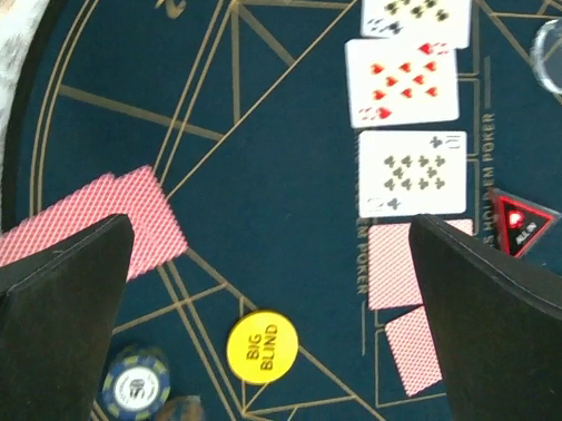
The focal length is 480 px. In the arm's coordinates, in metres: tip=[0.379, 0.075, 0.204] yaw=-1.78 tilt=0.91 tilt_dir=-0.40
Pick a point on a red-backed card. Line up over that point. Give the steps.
Red-backed card: at (407, 331)
Where the gripper would land: (214, 189)
Error right in the image ~ 0.148 m
Error up in the image ~ -0.111 m
Image right, in the arm's axes = (cos(yaw), sin(yaw)) = (cos(-1.78), sin(-1.78)) = (-0.208, -0.978)
Image up, in the arm's axes = (-sin(yaw), cos(yaw)) = (0.978, -0.208)
Move = error right * image right + error up * image up = 0.148 * (-0.208, -0.978) + (-0.111) * (0.978, -0.208) = (-0.139, -0.122) m
New position = tip + move = (0.379, 0.075) + (-0.139, -0.122) = (0.240, -0.047) m
Distance to move = sqrt((-0.139)**2 + (-0.122)**2) = 0.185 m
Lined up before the move (within 0.02 m)? 0.185 >= 0.02, so no
